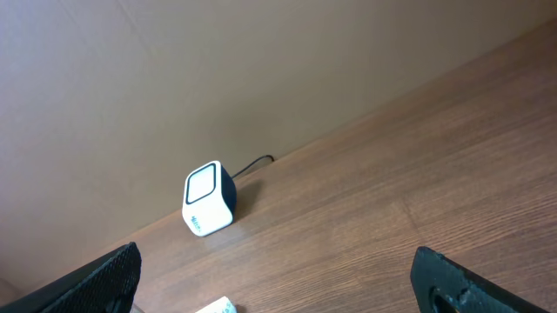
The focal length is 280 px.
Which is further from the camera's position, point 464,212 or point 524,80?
point 524,80

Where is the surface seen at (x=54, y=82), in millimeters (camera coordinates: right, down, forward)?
(-452, -150, 571)

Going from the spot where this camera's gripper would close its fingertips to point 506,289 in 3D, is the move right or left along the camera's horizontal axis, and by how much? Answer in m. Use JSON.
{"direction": "right", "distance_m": 0.177}

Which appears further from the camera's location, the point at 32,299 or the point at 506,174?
the point at 506,174

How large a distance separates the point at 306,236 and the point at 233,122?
0.32 m

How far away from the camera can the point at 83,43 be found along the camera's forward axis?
537 mm

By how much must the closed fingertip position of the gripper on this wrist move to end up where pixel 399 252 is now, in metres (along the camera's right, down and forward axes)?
(0.126, 0.065, 0.193)

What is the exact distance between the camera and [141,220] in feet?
2.41

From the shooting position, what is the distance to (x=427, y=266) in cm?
8.5

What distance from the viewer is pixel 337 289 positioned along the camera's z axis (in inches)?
11.45

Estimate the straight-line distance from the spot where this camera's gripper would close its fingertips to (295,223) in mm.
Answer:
332

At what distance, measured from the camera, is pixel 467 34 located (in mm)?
523

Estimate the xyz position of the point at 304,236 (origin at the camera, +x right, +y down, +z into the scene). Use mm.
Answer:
(39, 110, 386)

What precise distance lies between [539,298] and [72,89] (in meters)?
0.75

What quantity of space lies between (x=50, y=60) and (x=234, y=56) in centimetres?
36.5

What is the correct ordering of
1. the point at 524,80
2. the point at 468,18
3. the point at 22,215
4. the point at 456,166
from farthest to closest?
the point at 22,215, the point at 468,18, the point at 524,80, the point at 456,166

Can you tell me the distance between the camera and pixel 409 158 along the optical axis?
400mm

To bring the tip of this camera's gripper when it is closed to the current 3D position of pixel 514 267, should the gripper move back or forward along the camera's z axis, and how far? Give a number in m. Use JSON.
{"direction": "forward", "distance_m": 0.127}

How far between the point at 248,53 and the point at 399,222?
40.3cm

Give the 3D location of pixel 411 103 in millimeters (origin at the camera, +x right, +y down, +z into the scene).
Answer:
(254, -97, 528)

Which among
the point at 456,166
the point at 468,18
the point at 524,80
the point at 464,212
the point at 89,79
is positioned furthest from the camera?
the point at 89,79

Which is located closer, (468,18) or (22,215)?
(468,18)

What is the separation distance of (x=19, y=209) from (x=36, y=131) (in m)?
0.25

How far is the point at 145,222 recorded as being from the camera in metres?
0.74

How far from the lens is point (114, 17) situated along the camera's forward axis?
1.693 feet

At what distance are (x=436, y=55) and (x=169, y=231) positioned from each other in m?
0.67

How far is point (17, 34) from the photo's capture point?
53.1 cm
